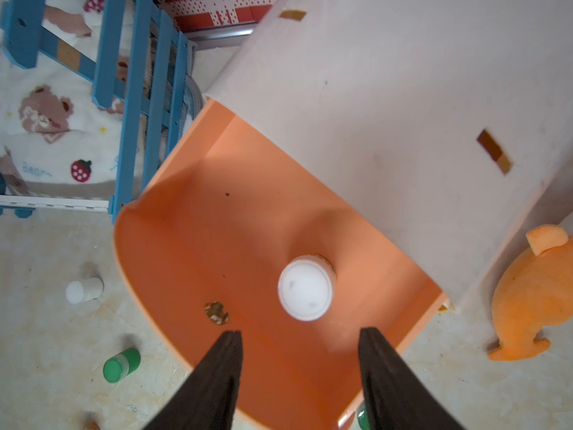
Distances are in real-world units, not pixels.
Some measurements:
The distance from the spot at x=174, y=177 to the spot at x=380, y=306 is 172 millimeters.
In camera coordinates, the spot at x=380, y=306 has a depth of 159 millimeters.
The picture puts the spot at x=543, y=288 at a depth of 239 millimeters.
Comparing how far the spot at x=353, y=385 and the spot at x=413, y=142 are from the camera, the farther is the spot at x=353, y=385.
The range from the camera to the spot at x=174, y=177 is 187 millimeters.
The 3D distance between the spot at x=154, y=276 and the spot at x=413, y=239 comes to 135 millimeters.
